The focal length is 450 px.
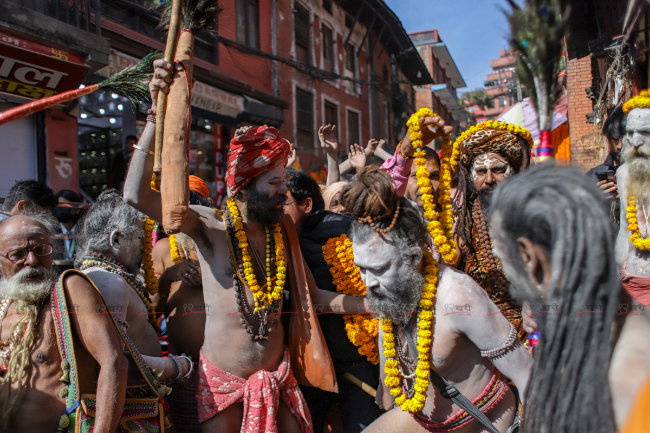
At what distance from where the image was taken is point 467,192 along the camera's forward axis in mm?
3025

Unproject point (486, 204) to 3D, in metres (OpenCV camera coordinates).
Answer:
(1.02, -0.08, 2.85)

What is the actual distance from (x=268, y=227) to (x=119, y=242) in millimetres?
901

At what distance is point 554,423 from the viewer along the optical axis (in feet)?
3.52

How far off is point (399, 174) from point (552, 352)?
1577mm

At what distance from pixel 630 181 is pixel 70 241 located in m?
4.88

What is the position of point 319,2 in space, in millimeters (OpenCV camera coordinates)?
(-189, -7115, 15047)

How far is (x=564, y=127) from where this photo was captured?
7059 millimetres

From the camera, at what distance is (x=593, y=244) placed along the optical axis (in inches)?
39.4

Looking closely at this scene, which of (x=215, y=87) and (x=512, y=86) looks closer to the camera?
(x=512, y=86)

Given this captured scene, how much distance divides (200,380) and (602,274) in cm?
225

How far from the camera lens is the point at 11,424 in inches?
79.1

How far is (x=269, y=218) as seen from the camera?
268 centimetres

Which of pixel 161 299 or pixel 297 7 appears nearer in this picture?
pixel 161 299

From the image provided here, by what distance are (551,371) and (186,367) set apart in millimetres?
2136

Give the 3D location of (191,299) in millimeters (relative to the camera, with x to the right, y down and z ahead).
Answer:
(-903, 562, 3057)

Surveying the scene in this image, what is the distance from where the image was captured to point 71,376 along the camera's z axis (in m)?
2.05

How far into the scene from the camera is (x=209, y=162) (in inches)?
427

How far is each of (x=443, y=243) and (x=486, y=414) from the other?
85cm

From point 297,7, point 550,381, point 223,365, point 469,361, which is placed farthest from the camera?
point 297,7

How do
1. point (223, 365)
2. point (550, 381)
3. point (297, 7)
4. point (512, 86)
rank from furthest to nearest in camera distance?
point (297, 7) → point (223, 365) → point (512, 86) → point (550, 381)

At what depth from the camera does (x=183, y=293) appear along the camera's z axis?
3.10 metres

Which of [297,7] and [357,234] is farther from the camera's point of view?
[297,7]
